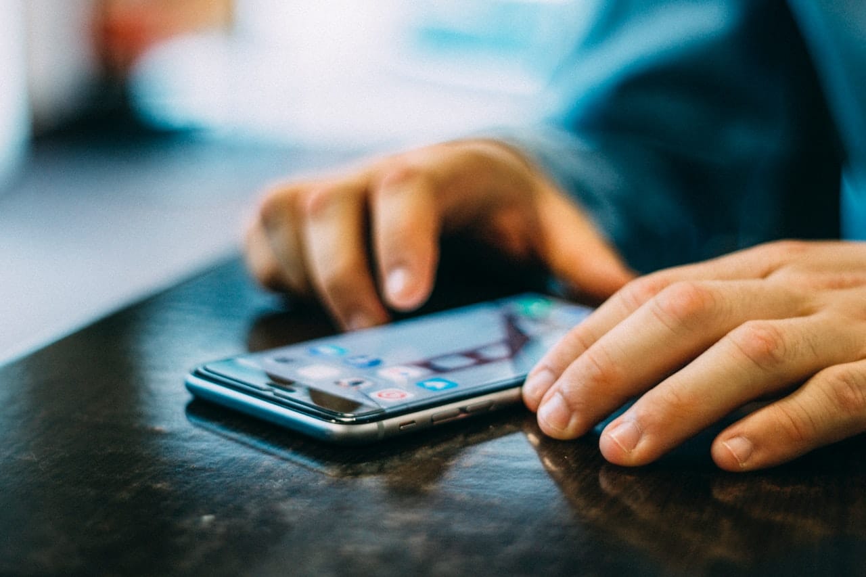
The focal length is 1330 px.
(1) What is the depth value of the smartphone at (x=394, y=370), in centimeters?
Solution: 40.9 cm
